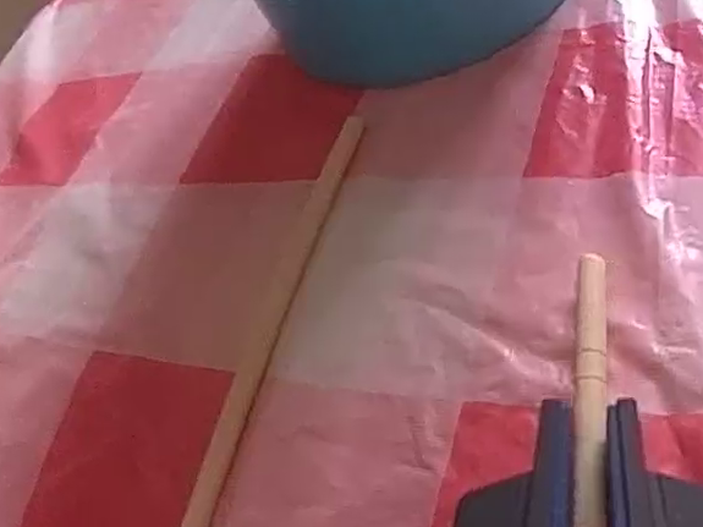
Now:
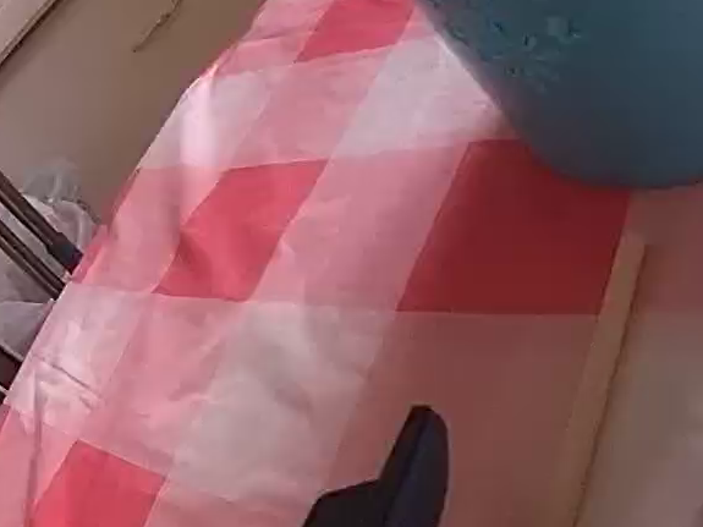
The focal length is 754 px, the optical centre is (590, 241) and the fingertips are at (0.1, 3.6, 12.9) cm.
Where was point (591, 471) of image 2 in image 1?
[296, 292]
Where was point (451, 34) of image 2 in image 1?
out of view
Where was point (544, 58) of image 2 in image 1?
out of view
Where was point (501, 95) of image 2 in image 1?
[272, 16]
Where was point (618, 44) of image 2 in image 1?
out of view
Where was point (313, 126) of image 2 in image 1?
[133, 47]
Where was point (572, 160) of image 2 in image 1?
[320, 66]
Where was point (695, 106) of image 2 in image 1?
[408, 18]
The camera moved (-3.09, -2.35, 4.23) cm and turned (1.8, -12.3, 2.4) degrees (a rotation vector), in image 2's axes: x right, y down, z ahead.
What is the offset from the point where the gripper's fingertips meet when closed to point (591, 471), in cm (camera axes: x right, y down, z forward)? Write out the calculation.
Same point in image 1: (296, 292)
Lens distortion: large, but it has little effect on this depth
Corrected for the turn = (296, 292) rotated by (-1.8, 12.3, -2.4) degrees = (473, 321)
Shift in y = 321 - 471 = -150 px
Pixels from centre = 321 - 241 = 80 px
Depth = (focal length * move down - pixels from centre * move ahead) / shift = (754 * (-2.35) - 80 * 4.23) / (-150) = (-1771.9 - 338.4) / (-150) = -2110.3 / (-150) = 14.1 cm
Right of the camera = (x - centre x) * depth / focal length = (591 - 590) * 14.1 / 754 = 0.0 cm
Down from the camera = (y - centre y) * depth / focal length = (471 - 241) * 14.1 / 754 = 4.3 cm
Offset = (right, down, depth) - fingertips = (0.0, 4.3, 14.1) - (0.1, 3.6, 12.9) = (-0.1, 0.7, 1.2) cm
Between the fingers? maybe
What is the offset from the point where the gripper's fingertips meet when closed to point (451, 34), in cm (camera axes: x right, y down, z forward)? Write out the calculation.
Same point in image 1: out of view, so can't triangulate
Estimated depth: about 15.8 cm
Right of the camera: about -3.0 cm
Down from the camera: about -4.5 cm
Offset = (right, down, depth) - fingertips = (-3.0, -4.5, 15.8) - (0.1, 3.6, 12.9) = (-3.1, -8.1, 2.9) cm
Between the fingers? no
